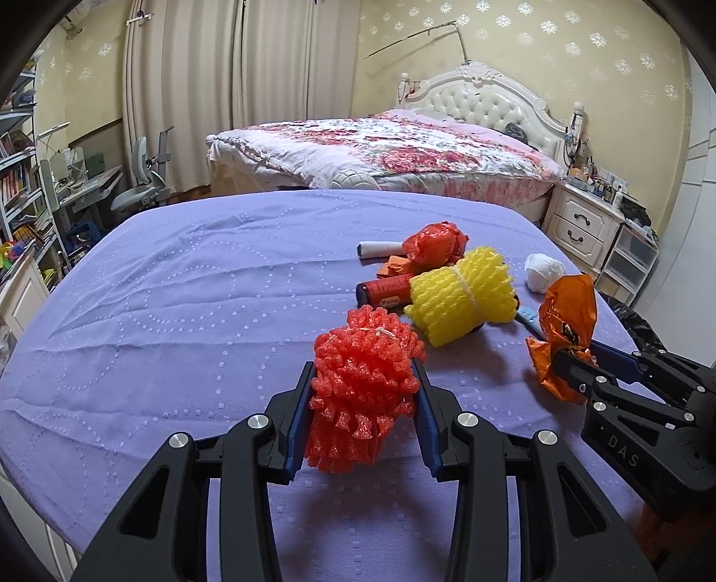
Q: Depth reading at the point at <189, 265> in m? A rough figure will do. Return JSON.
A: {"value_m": 0.26}
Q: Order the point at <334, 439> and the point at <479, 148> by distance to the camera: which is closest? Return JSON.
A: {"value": "point at <334, 439>"}
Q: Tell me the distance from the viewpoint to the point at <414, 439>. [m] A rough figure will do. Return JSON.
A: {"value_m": 0.14}
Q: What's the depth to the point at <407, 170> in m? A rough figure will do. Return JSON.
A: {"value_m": 0.64}
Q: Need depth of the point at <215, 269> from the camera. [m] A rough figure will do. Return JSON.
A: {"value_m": 0.25}
